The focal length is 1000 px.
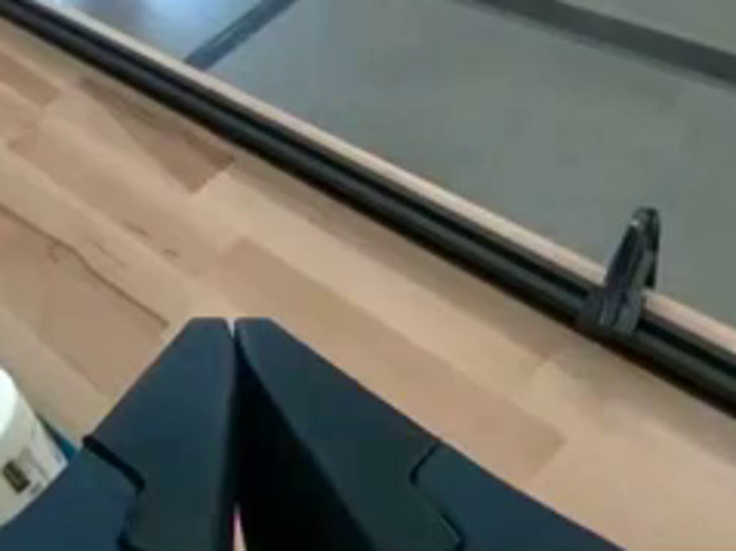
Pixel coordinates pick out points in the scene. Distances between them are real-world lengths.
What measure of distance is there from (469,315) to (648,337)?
8.7cm

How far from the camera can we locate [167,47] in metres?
2.176

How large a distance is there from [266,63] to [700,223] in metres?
0.897

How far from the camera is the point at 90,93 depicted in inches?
28.62

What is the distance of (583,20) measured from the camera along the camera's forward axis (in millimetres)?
2029

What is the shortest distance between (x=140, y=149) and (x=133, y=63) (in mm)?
89

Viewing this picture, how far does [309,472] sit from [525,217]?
1671 mm

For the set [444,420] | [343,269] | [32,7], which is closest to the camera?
[444,420]

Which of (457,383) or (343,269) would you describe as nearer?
(457,383)

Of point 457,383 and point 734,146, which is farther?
point 734,146

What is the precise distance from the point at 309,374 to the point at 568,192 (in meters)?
1.697

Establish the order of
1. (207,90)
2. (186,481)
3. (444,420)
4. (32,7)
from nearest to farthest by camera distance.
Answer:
(186,481) < (444,420) < (207,90) < (32,7)

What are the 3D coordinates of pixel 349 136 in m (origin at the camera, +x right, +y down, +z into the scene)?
(-0.040, -0.260, 1.901)

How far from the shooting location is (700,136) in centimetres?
179.3

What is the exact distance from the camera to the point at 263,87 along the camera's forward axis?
6.673 feet

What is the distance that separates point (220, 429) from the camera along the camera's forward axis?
0.078 meters

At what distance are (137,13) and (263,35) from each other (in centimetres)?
36.3

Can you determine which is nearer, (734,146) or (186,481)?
(186,481)

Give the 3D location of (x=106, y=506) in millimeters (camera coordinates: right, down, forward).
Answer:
(-17, 15, 65)

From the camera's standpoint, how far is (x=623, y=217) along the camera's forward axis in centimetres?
170.3

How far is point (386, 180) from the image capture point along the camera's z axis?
0.609 m

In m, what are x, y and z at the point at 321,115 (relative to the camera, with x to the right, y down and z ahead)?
(-0.094, -0.311, 1.952)

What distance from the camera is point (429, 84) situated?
6.464ft
